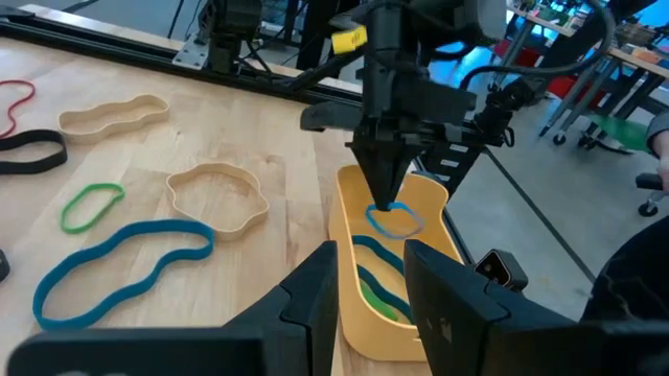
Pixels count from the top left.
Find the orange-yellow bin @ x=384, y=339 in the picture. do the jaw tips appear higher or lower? In the picture, the jaw tips appear higher than the orange-yellow bin @ x=384, y=339.
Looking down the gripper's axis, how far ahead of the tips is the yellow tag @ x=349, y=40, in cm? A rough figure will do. 30 centimetres.
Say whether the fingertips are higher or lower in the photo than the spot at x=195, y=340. The fingertips are higher in the photo.
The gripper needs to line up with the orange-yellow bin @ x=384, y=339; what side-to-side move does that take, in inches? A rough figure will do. Right 1 inch.
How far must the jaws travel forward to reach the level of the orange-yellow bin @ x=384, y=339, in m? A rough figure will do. 0.11 metres.
